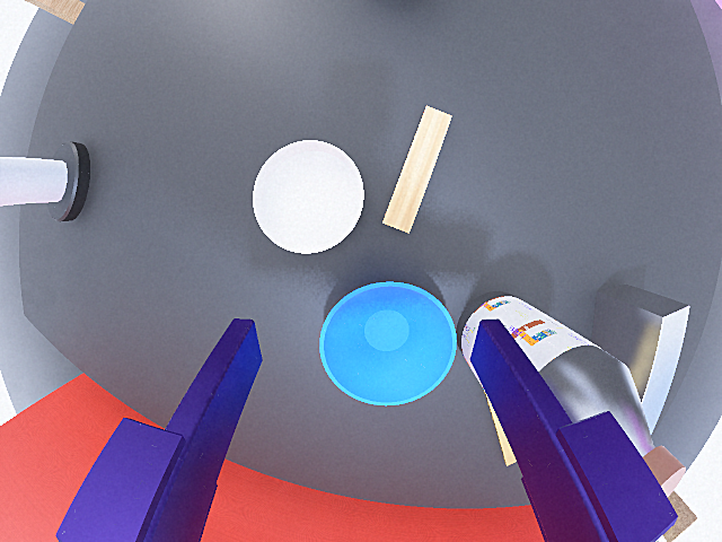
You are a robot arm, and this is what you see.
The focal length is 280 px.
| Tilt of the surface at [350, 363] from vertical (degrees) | 39 degrees |
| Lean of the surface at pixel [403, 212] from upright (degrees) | 90 degrees |
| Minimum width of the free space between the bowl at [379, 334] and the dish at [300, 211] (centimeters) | 3.1 cm |
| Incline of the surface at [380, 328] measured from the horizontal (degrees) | 0 degrees |
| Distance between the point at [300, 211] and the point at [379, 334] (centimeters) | 10.0 cm |
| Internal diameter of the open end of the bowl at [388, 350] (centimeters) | 7.9 cm |
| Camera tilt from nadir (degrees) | 10 degrees |
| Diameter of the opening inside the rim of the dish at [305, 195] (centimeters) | 6.9 cm |
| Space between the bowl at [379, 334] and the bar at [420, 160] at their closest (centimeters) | 3.6 cm |
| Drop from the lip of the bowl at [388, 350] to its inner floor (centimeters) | 3.1 cm |
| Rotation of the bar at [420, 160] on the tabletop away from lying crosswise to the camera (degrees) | 70 degrees |
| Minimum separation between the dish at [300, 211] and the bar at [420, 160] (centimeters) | 1.6 cm |
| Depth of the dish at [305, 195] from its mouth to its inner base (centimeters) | 1.3 cm |
